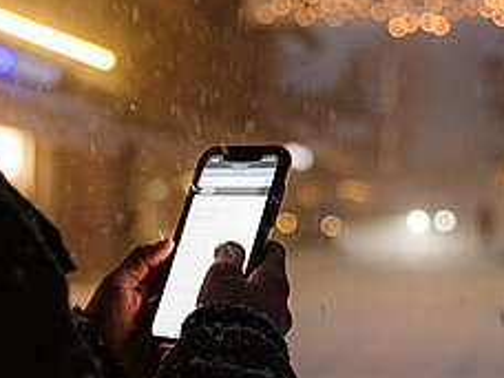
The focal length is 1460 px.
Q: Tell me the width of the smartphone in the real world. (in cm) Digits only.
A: 6.1
